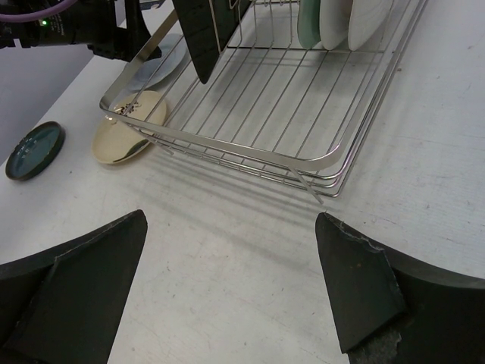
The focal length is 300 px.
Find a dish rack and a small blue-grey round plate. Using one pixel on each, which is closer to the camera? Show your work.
Dish rack: at (283, 113), depth: about 39.0 cm
Small blue-grey round plate: at (38, 149), depth: about 59.7 cm
Comparison: 39.0 < 59.7
Answer: dish rack
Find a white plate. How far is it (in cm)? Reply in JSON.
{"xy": [369, 13], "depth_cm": 29.7}
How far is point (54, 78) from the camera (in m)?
0.72
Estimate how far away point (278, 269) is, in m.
0.29
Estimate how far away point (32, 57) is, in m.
0.68
